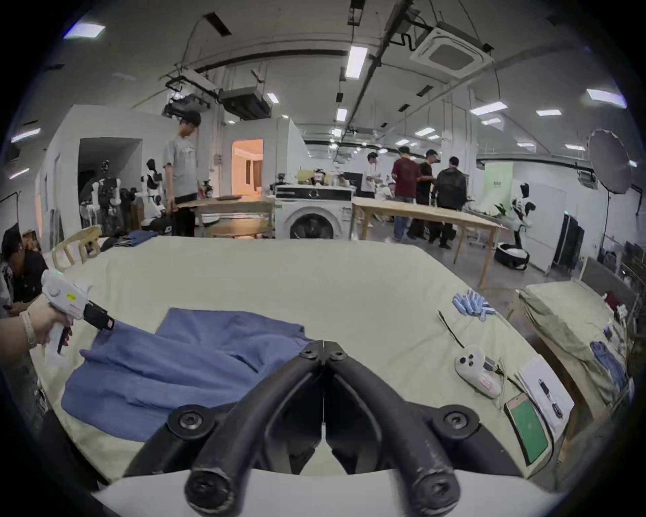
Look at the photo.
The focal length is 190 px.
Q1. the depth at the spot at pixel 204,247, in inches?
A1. 34.0 in

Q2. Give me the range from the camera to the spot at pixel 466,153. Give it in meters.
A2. 4.392 m

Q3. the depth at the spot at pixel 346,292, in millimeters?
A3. 565 mm

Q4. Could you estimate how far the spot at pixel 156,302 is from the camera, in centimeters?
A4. 41.1 cm

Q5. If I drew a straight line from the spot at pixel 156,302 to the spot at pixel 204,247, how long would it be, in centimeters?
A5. 50.3 cm

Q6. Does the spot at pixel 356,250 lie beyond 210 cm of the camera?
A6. No

